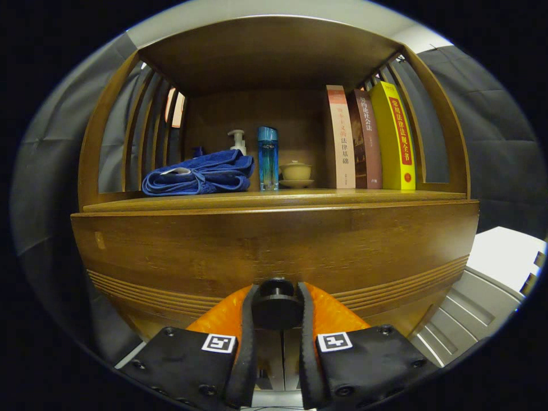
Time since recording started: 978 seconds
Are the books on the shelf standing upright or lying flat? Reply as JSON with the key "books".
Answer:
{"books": "upright"}
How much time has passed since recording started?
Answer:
978 seconds have passed since recording started.
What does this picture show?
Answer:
A gripper with orange and black fingers faces a wooden shelf unit holding a blue cloth, bottles, a small cup and some thick books.
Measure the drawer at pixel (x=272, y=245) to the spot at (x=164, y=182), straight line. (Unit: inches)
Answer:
Roughly 9.2 inches.
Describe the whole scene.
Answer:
A wide, round camera view shows a brown wooden shelf unit with slatted sides, with a blue cloth on the left, bottles and a small cup in the middle, and thick books on the right. Dark fabric hangs on both sides, and a pale grey plastic unit stands at the lower right. The black and orange fingers of a gripper reach in from the bottom.
